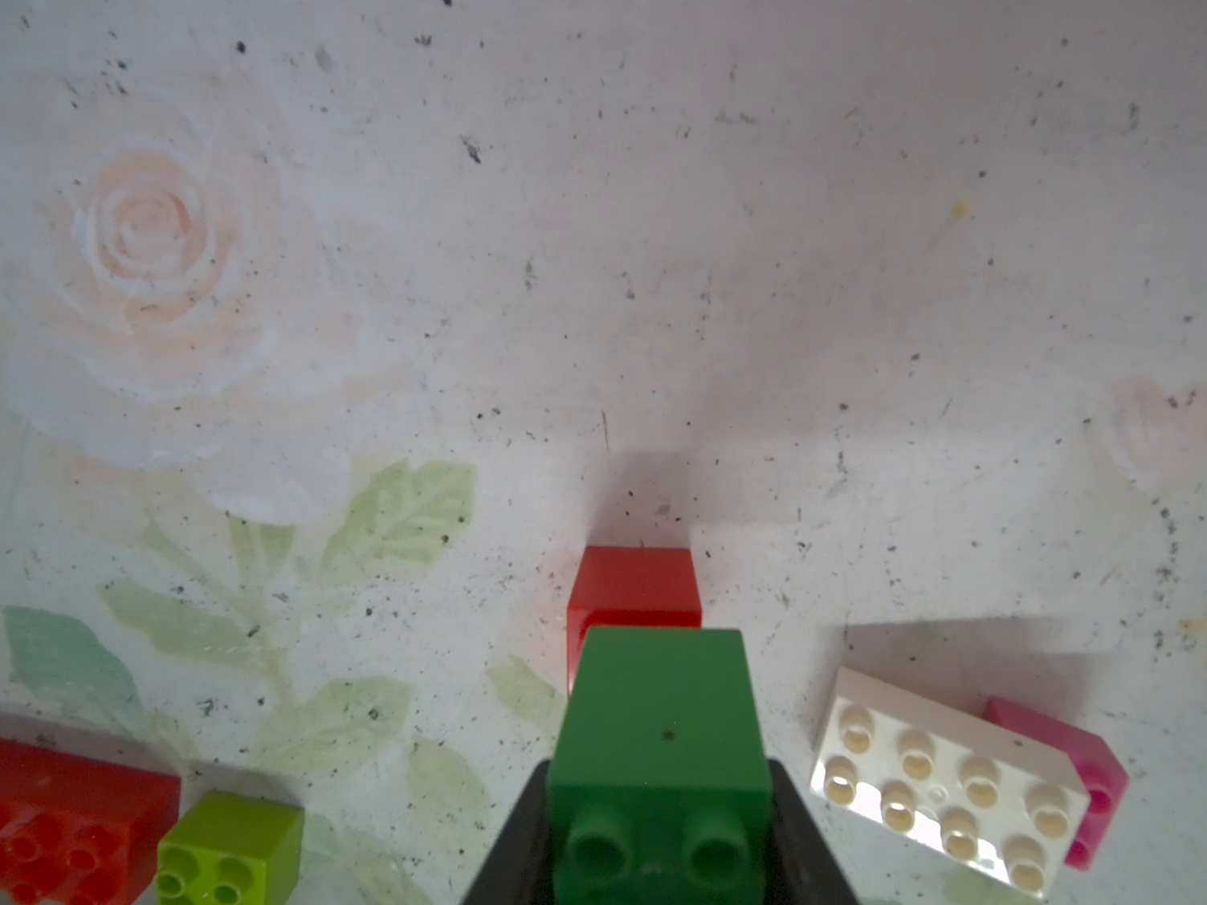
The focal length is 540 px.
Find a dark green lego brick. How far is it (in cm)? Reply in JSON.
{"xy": [655, 778], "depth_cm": 7.7}
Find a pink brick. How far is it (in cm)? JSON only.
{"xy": [1094, 761], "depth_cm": 15.3}
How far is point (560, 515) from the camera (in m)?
0.16
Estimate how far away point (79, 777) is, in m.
0.17
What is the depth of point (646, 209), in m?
0.14
